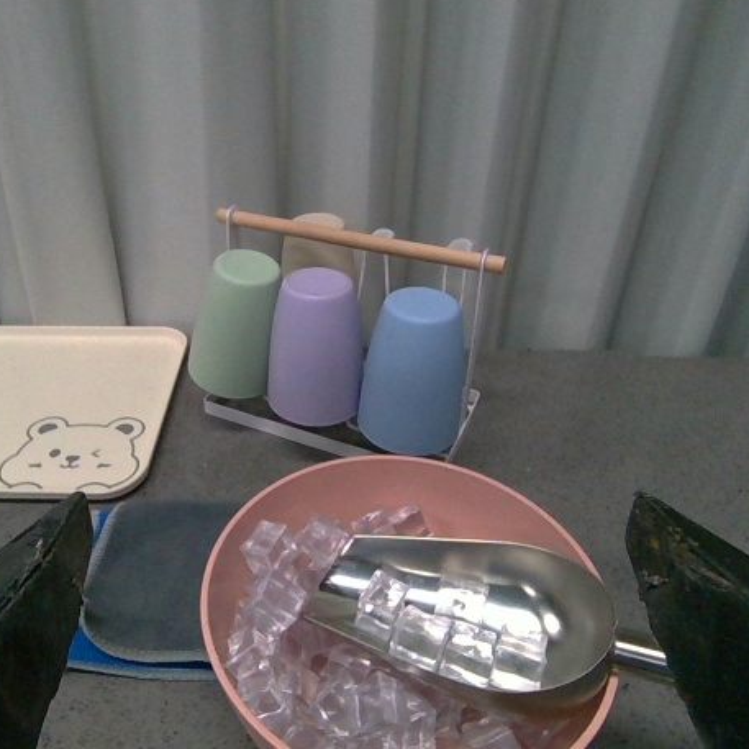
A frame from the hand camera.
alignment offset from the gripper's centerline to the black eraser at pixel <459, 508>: no black eraser visible
